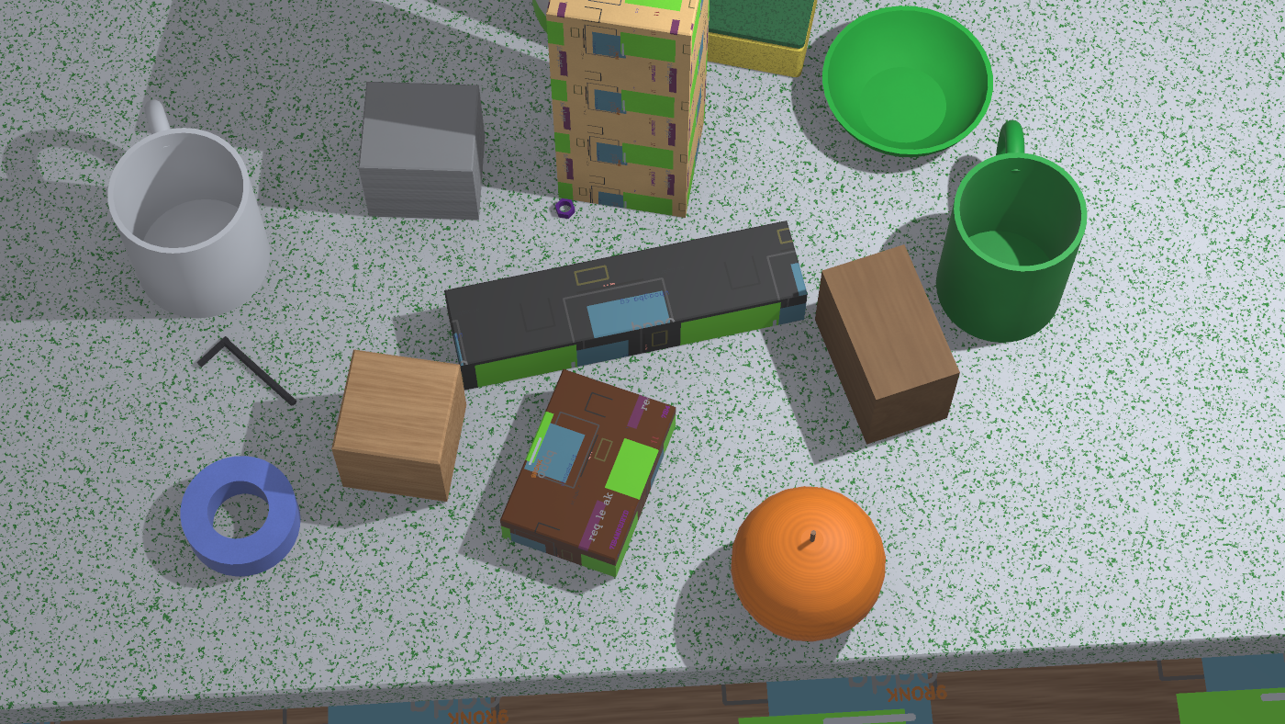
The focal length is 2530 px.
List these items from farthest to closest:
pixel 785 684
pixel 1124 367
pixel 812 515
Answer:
pixel 785 684, pixel 1124 367, pixel 812 515

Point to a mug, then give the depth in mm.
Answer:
(1011, 230), 1391 mm

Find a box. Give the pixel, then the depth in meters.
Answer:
[422, 150], 1.353 meters

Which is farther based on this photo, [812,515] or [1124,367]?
[1124,367]

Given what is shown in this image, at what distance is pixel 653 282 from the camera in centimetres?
134.8

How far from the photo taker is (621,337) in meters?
1.343

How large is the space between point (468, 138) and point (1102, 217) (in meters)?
0.354

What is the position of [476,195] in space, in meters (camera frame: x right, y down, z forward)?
(-0.090, -0.091, 1.381)

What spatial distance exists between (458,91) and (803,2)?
0.664 ft

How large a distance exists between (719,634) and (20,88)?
1.669 ft

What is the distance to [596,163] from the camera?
1361 millimetres

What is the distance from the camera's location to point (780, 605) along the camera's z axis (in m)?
1.252

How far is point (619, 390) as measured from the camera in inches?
52.33

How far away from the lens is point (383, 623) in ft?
4.290

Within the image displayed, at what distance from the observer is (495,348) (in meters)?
1.333

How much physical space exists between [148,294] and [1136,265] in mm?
541

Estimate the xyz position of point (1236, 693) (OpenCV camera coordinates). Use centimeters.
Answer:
(46.4, 25.8, 197.4)

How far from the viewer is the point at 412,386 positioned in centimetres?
130.0

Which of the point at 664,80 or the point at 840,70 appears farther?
the point at 840,70
